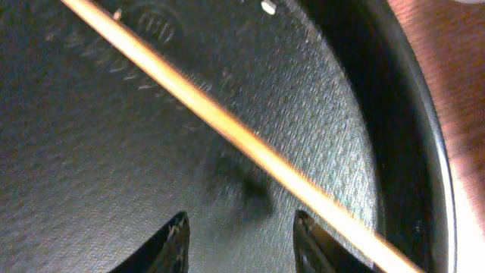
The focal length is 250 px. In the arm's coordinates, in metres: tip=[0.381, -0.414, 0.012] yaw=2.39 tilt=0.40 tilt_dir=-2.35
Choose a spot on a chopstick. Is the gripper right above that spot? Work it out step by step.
Chopstick: pixel (376, 249)
Where the gripper would land: (240, 214)
Offset right in the picture ≈ 0.058 m
Offset up in the picture ≈ -0.013 m
Picture right, in the arm's axes = (cos(yaw), sin(yaw)) = (cos(2.39), sin(2.39)) = (-0.731, 0.683)
Picture up, in the arm's axes = (-sin(yaw), cos(yaw)) = (-0.683, -0.731)
Move = offset right · picture right + offset up · picture up = 0.058 · (-0.731, 0.683) + (-0.013) · (-0.683, -0.731) = (-0.034, 0.049) m
Target = tip + move = (0.381, -0.414) + (-0.034, 0.049) = (0.347, -0.365) m
Length of the move = √((-0.034)² + 0.049²) = 0.060 m
Lined up (within 0.02 m)? 0.060 ≥ 0.02, so no
